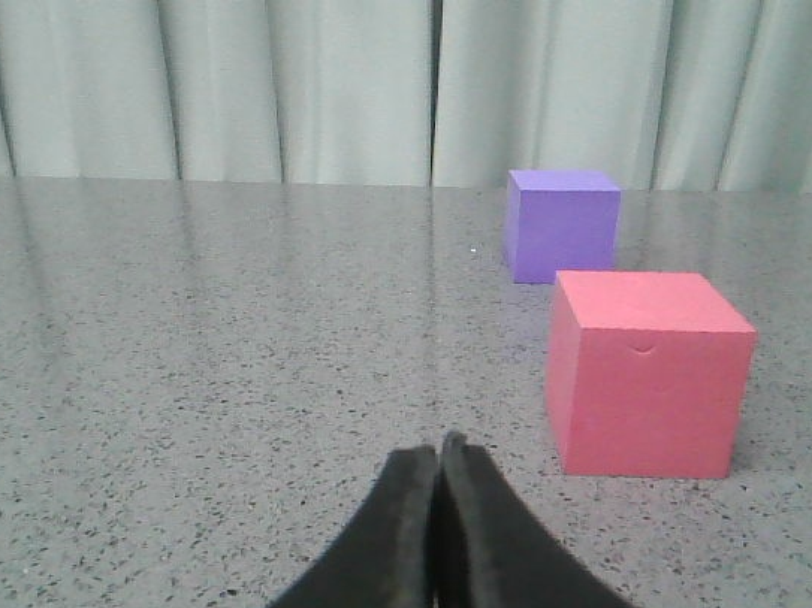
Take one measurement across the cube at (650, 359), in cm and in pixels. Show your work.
Actual size ~ 8.1 cm
Endpoints: (647, 476), (653, 273)
Size in pixels = sqrt((653 - 647)**2 + (476 - 273)**2) = 203 px
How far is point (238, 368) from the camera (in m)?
0.35
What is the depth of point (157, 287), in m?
0.44
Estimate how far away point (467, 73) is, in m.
0.66
